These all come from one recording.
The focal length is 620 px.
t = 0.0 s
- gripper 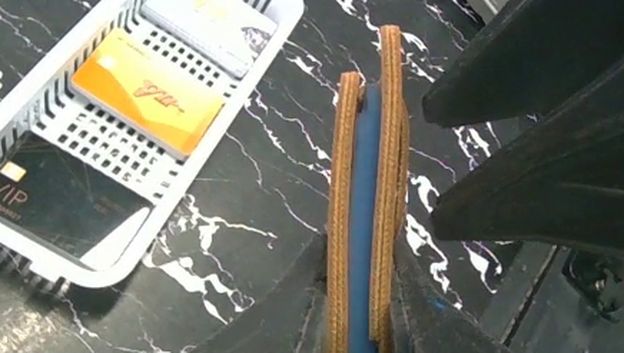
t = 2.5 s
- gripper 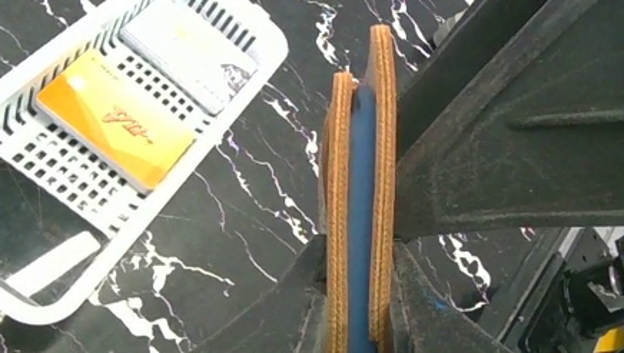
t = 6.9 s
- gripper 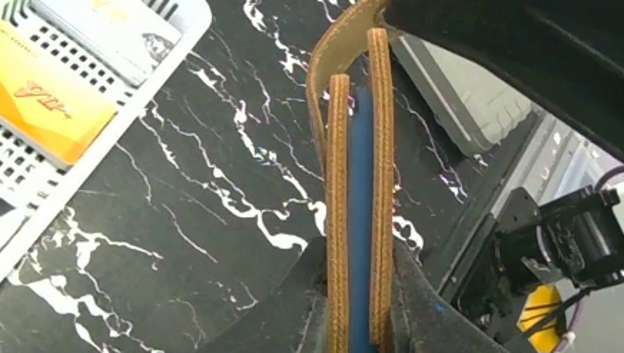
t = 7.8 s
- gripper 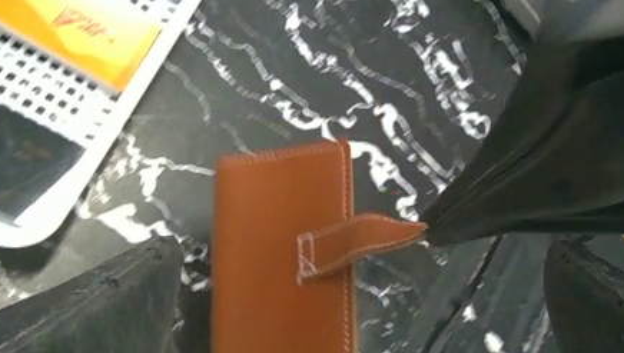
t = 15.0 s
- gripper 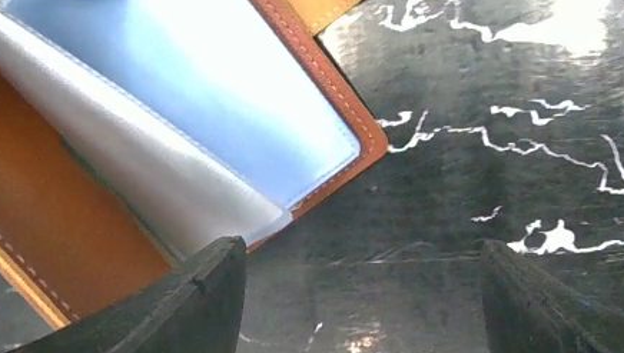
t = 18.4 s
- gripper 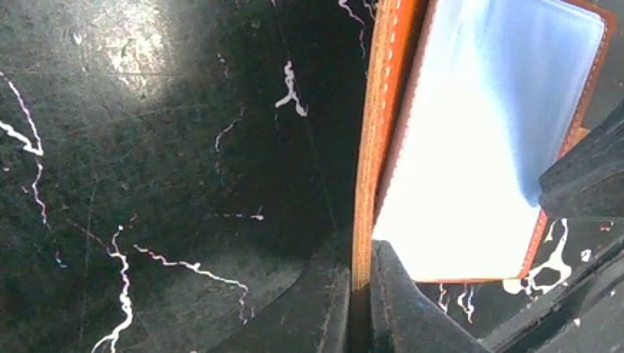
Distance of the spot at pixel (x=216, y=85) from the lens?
around 15.7 centimetres
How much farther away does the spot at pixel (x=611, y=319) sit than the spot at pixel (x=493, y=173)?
around 10.4 centimetres
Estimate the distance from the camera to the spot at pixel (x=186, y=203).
around 16.4 centimetres
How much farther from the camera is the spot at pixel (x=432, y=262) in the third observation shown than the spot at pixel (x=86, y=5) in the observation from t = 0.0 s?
11.2 centimetres
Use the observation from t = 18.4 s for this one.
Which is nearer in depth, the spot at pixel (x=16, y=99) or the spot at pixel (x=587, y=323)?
the spot at pixel (x=16, y=99)
